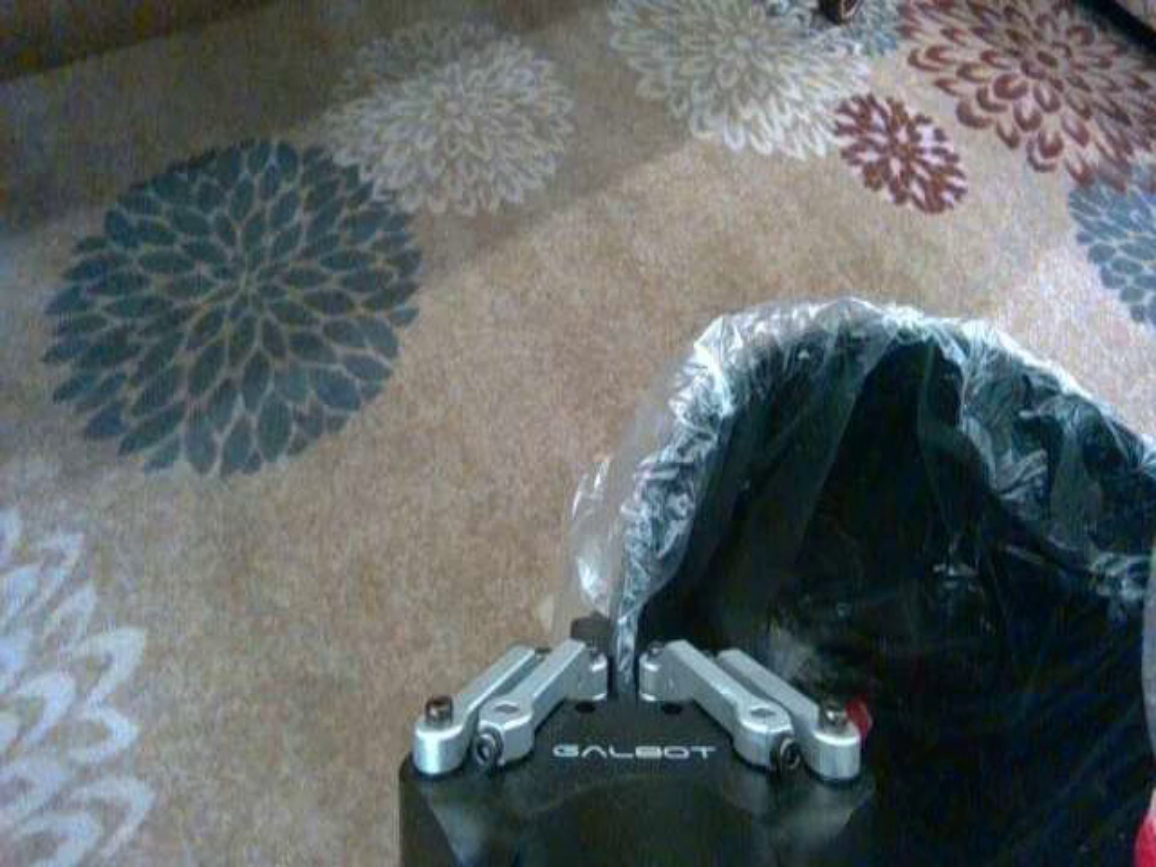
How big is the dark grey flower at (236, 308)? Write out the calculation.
True span: about 34.7 cm
Edges: (91, 238), (384, 380)
Span in the image = sqrt((384 - 91)^2 + (380 - 238)^2) = 326 px
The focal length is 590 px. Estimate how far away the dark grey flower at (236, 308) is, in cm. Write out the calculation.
Depth = focal length * true span / span in the image = 590 * 34.7 / 326 = 62.8 cm
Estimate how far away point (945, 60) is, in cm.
101.6
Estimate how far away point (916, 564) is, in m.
0.250
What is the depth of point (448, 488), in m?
0.567
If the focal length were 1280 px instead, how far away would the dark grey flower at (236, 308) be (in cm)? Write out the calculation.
Depth = focal length * true span / span in the image = 1280 * 34.7 / 326 = 136.2 cm
